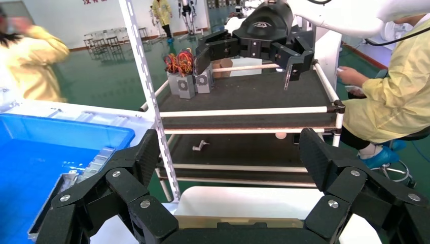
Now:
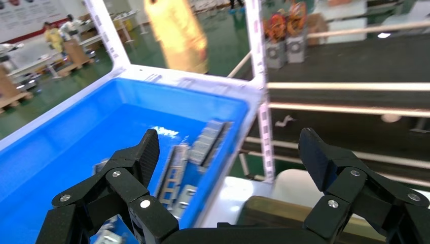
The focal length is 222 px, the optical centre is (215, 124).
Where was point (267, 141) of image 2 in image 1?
[168, 163]
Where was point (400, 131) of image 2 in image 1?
[289, 145]
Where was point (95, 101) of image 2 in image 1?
out of view
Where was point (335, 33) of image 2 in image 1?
[235, 68]
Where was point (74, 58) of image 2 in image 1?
out of view
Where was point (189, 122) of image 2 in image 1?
[84, 152]
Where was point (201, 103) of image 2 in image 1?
[93, 134]
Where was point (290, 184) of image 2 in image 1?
[191, 199]
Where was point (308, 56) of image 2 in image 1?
[213, 87]
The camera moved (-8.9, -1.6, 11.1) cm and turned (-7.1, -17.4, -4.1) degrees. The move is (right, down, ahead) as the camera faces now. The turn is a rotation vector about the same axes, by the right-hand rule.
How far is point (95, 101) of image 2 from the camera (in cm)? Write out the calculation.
Match in image 1: out of view, so can't triangulate
Depth ≈ 50.7 cm
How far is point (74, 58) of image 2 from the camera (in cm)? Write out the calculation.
Match in image 1: out of view, so can't triangulate
Depth ≈ 478.2 cm
